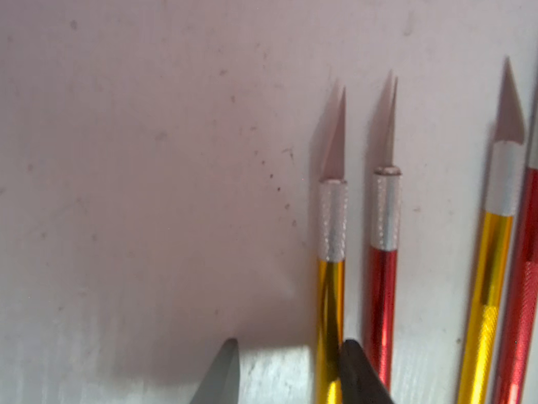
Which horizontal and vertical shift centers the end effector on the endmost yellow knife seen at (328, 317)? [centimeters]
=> 1.1 right, 0.7 up
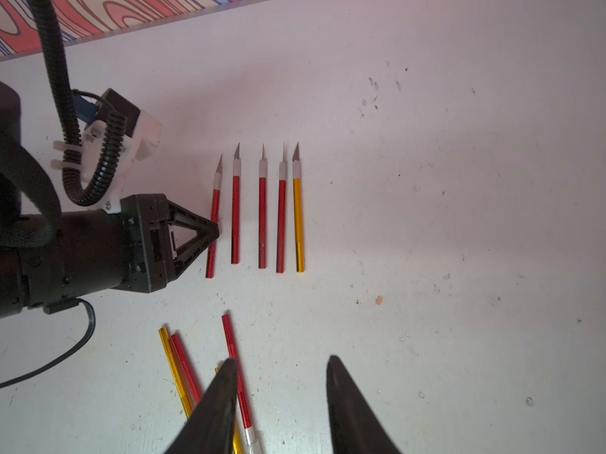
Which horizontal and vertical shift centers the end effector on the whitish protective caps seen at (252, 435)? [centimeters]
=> 2.9 left, 17.8 down
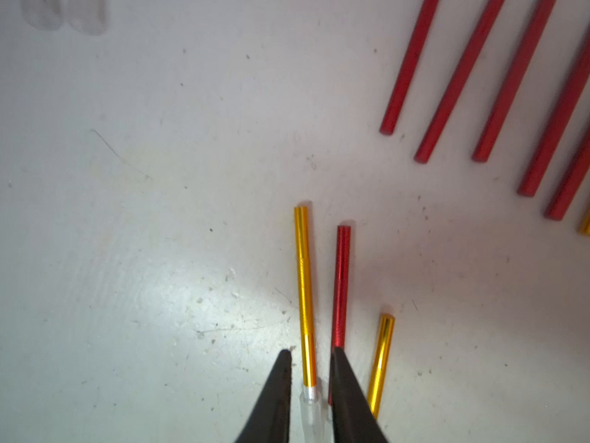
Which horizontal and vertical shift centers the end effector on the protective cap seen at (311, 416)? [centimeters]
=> 0.2 left, 7.5 down
